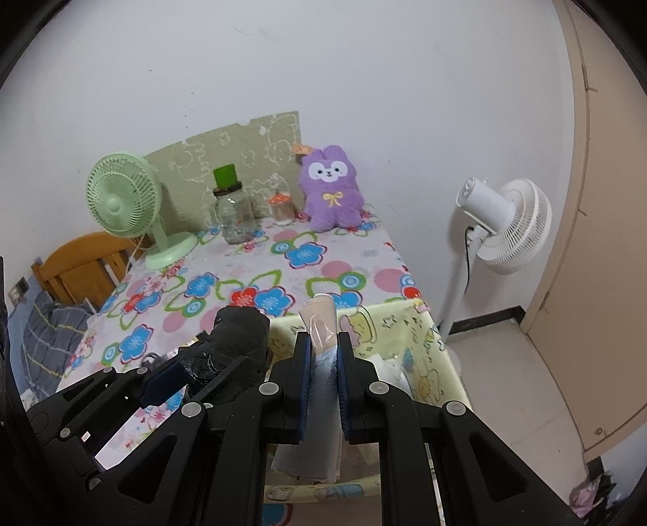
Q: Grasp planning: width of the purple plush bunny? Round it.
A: 12 centimeters
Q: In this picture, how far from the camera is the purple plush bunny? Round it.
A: 54 centimeters
